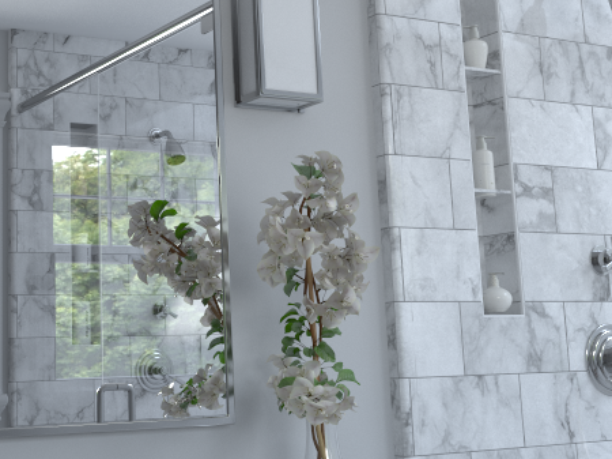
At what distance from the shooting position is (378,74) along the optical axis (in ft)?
8.97

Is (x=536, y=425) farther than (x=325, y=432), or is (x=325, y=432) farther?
(x=536, y=425)

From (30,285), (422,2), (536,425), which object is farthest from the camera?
(422,2)

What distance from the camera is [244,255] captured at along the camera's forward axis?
8.22ft

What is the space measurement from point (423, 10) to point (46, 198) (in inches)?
178

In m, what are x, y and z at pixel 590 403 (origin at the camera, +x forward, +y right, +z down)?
(5.09, 1.14, 0.69)

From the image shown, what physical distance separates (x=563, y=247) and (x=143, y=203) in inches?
136

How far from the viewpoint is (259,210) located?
8.33 feet

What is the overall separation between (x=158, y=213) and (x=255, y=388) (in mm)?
414

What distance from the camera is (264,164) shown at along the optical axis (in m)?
2.56

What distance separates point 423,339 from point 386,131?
9.81ft

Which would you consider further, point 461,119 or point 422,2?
point 422,2

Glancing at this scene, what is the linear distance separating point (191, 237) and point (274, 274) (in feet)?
0.71

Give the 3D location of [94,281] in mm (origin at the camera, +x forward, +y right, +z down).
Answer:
(2275, -400, 99)

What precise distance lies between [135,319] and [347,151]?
658 millimetres

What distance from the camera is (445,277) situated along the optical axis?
568 centimetres

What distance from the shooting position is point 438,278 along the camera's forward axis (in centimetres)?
569

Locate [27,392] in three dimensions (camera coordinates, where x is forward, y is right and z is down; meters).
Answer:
(2.18, -0.50, 0.30)

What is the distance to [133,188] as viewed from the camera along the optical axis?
7.70 ft

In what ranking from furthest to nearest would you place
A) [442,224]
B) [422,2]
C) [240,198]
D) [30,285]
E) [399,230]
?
[422,2] > [442,224] > [399,230] > [240,198] > [30,285]

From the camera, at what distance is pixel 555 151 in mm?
5760

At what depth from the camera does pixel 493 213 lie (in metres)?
5.81
